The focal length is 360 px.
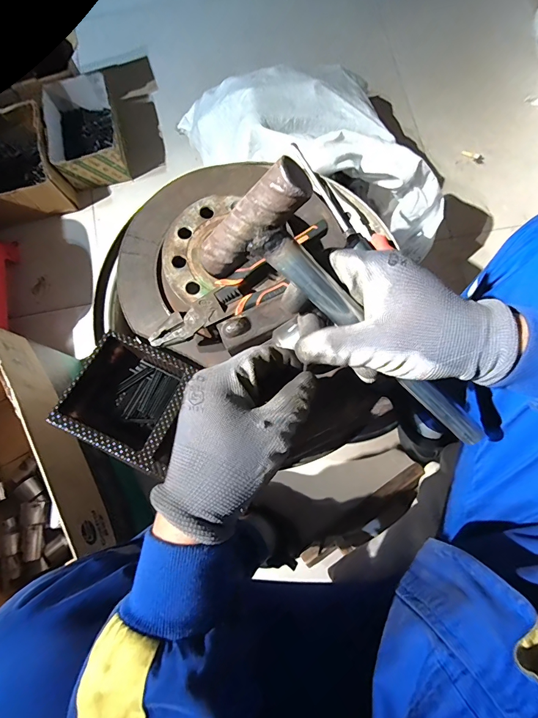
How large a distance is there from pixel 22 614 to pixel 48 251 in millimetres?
743

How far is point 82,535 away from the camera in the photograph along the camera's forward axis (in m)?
0.46

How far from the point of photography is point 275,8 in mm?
910

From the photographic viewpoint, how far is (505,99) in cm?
87.0

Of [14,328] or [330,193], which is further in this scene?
[14,328]

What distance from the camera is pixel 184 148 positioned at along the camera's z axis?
831mm

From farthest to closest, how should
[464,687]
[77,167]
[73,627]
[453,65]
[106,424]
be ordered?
[453,65]
[77,167]
[106,424]
[73,627]
[464,687]

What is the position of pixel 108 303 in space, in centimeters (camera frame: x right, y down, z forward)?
(-19.3, -6.7, 43.2)

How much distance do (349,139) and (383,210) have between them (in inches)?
9.67

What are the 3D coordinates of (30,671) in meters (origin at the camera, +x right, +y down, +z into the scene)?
(-0.159, 0.209, 0.239)

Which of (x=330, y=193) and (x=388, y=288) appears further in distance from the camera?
(x=330, y=193)

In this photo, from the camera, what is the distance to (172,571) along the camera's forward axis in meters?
0.20

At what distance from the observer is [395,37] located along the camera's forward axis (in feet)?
2.93

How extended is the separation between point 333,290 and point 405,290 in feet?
0.14

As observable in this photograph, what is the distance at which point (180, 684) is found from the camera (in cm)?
18.0

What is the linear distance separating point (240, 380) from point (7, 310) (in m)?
0.72

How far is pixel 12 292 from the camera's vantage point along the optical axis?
0.74 metres

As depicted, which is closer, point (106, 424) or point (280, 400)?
point (280, 400)

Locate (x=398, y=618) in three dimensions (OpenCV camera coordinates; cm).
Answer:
(9.7, 19.3, 26.7)

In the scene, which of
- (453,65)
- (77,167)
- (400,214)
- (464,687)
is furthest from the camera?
(453,65)

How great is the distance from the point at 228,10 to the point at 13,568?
1.30 metres

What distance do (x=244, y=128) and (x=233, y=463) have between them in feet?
2.05

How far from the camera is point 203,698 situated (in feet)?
0.60
